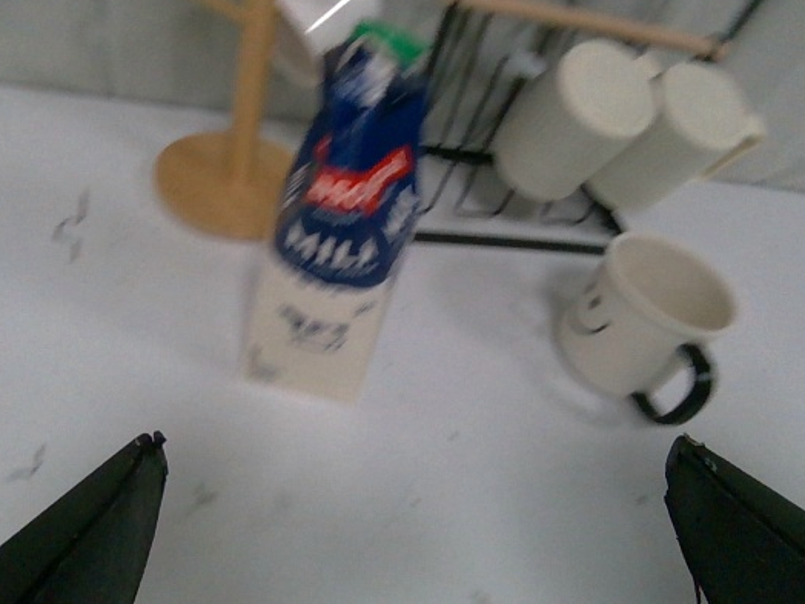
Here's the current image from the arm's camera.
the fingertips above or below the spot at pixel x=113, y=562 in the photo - Above
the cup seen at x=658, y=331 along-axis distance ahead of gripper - 24.4 centimetres
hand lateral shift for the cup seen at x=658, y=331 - Right: 18.4 centimetres
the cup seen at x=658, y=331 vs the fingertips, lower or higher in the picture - Higher
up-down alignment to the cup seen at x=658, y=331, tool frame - Down: 13.1 centimetres
